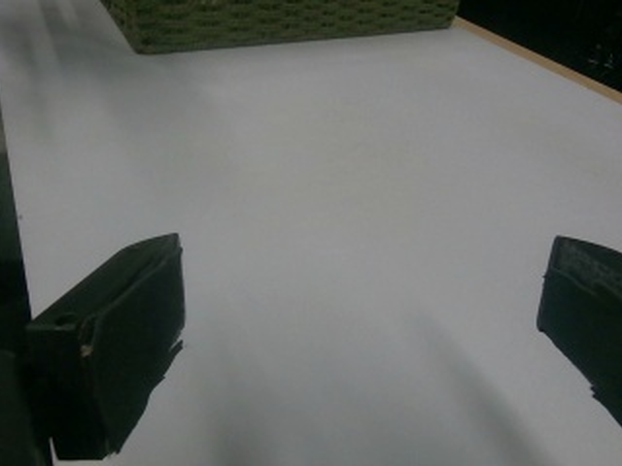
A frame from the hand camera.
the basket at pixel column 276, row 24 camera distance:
402 mm
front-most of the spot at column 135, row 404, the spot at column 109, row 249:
The spot at column 135, row 404
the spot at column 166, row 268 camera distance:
83 mm
